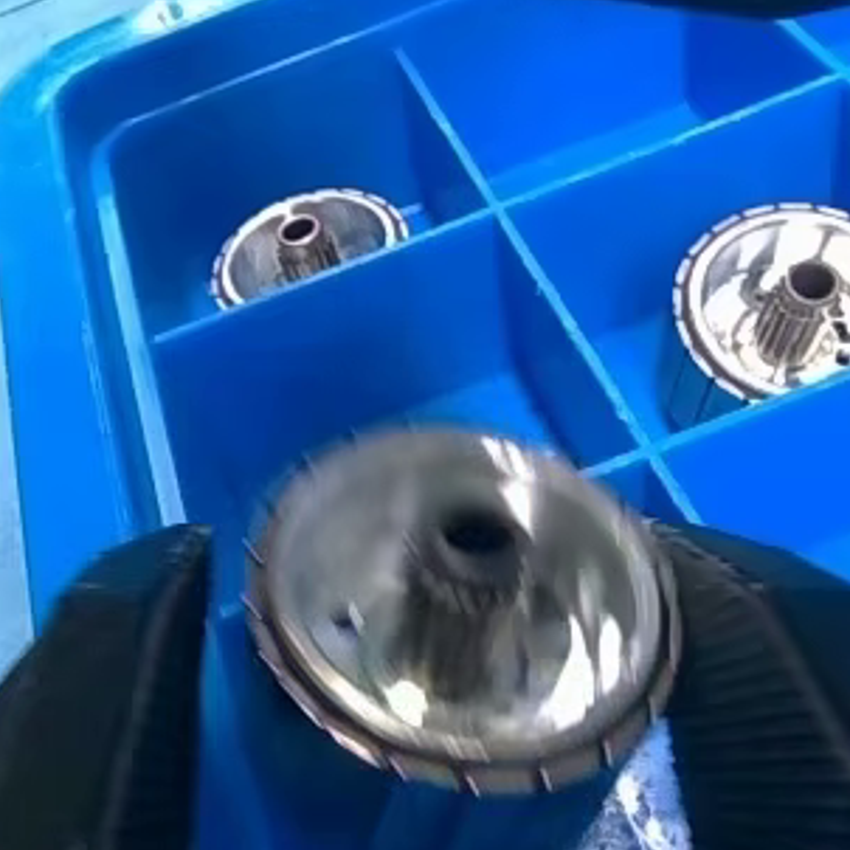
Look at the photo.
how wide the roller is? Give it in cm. 3.5
